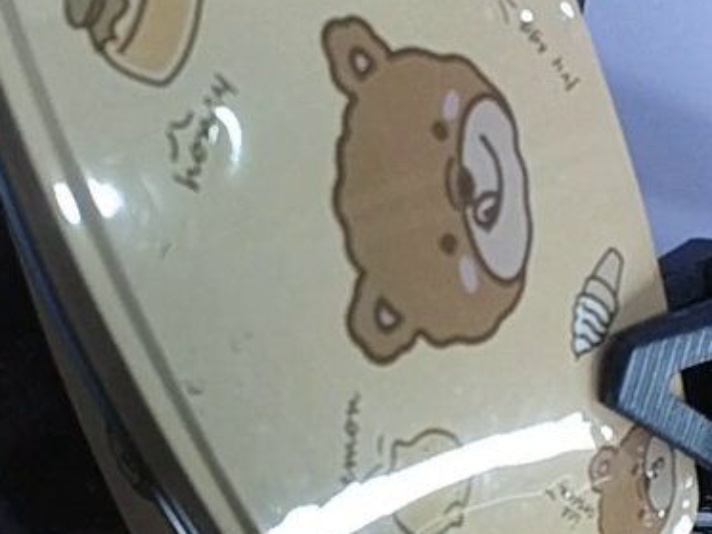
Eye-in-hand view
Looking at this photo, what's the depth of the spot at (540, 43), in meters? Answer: approx. 0.125 m
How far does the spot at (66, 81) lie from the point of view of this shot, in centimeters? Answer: approx. 6.8 cm
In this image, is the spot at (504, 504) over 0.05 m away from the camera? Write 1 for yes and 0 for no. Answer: 1
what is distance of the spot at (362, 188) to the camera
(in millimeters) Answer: approx. 93 mm
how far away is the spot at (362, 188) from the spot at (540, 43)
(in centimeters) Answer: approx. 6.0 cm
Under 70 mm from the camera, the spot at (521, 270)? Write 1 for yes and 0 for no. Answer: 0
